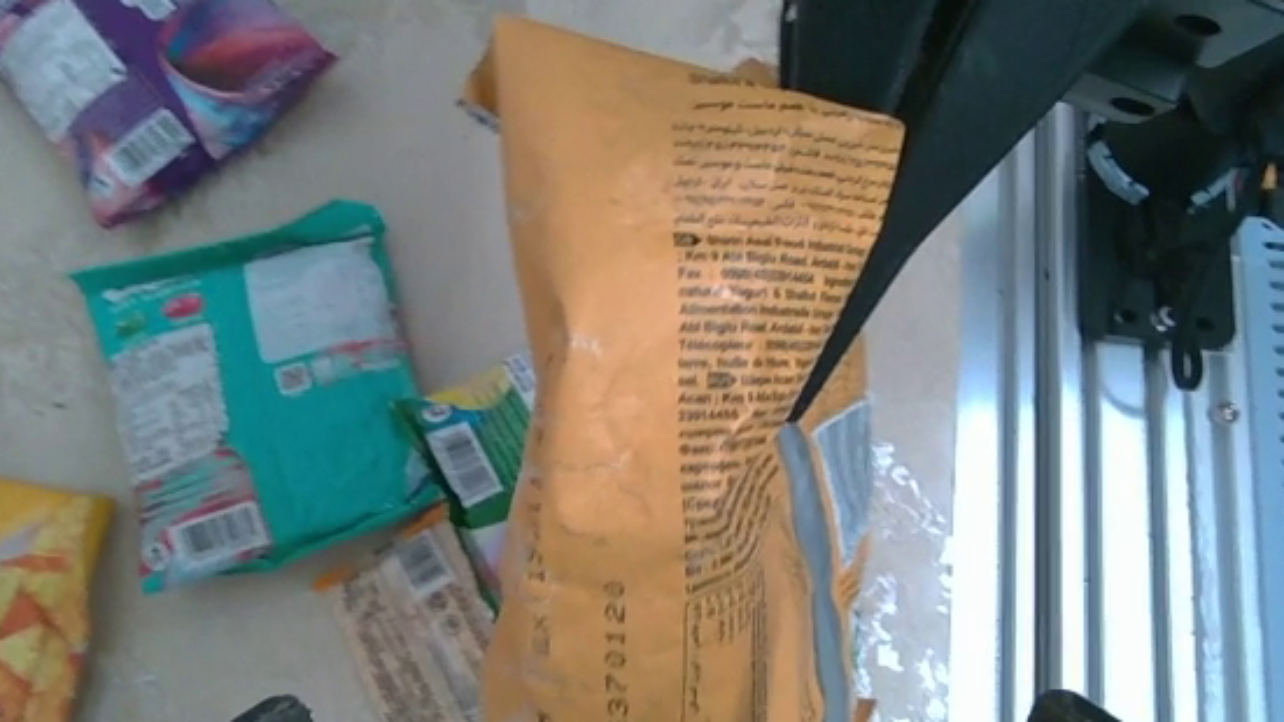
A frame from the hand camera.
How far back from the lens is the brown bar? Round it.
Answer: 0.37 m.
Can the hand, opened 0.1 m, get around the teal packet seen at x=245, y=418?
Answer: No.
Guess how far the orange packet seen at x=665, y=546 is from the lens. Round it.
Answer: 0.11 m.
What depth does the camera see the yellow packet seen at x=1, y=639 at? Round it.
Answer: 0.36 m.
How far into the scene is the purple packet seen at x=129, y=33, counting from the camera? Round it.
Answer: 0.42 m.
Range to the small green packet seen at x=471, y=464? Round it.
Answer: 0.37 m.
